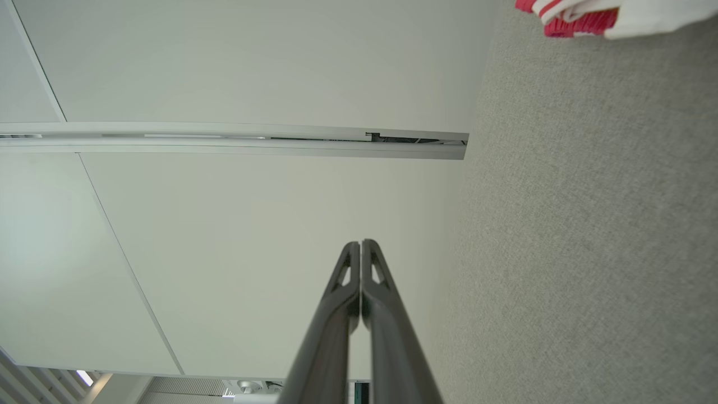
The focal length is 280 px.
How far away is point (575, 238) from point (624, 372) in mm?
74

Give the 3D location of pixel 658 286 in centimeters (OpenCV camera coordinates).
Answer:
(13.5, 2.9, 11.7)

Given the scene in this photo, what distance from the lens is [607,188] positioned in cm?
14.5

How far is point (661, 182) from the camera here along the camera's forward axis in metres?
0.118

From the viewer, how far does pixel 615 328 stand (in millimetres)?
136

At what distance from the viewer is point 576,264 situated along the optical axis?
16.2 centimetres

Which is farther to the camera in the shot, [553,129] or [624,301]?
[553,129]

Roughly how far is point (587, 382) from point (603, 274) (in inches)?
2.49

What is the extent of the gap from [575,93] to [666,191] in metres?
0.085

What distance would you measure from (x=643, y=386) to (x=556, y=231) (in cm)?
9.3

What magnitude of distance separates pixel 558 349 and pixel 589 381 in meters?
0.025

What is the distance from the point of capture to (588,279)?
0.504 feet

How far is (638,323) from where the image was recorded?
125 millimetres

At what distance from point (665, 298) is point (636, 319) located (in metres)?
0.018

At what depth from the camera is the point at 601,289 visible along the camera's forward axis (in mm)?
146

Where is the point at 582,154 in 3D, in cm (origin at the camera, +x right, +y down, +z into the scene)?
(13.5, -4.1, 16.1)

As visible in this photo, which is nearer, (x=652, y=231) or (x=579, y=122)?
(x=652, y=231)

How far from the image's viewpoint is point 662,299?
115 mm

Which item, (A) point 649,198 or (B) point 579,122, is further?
(B) point 579,122

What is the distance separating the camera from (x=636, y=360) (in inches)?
4.89

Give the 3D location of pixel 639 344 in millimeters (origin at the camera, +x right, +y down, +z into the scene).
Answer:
(133, 58, 123)
